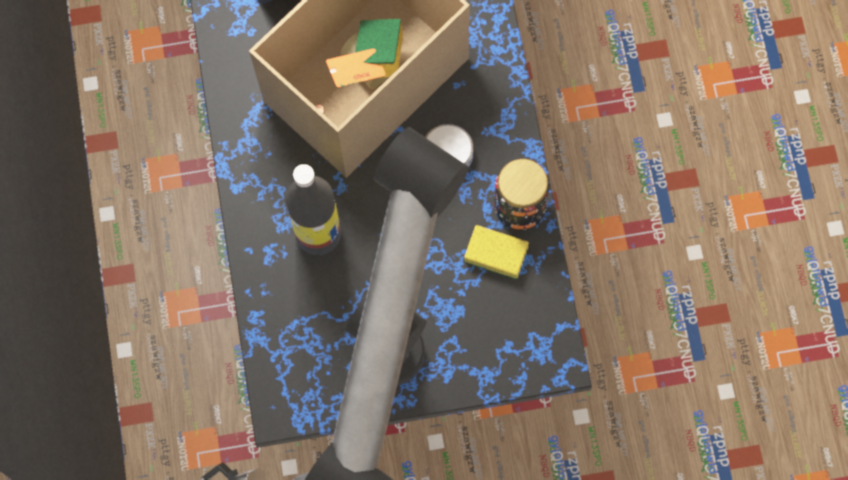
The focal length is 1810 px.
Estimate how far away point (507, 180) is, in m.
2.92
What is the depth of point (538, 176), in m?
2.92
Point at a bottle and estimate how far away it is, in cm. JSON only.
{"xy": [313, 212], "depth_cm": 282.6}
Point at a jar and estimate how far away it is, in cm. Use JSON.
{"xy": [521, 194], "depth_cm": 290.9}
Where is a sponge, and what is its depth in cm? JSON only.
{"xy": [382, 42], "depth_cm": 300.9}
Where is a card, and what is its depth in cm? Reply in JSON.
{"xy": [353, 68], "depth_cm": 297.5}
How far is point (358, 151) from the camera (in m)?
3.00
